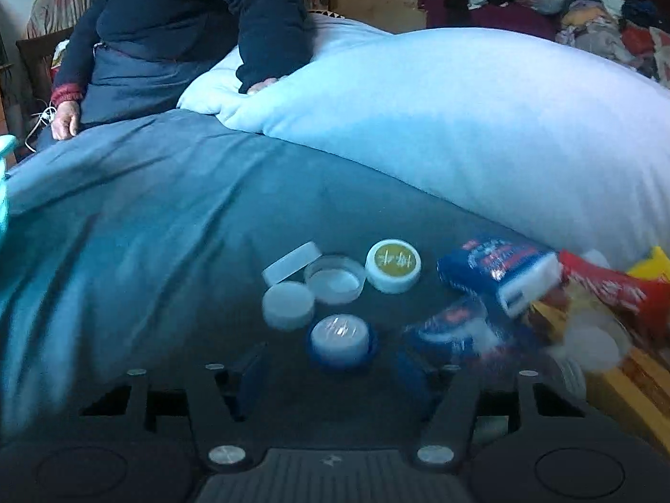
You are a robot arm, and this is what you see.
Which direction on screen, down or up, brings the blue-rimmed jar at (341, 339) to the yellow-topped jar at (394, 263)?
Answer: Up
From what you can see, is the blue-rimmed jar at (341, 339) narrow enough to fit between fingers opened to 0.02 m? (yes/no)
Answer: No
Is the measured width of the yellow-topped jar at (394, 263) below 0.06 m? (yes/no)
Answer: Yes
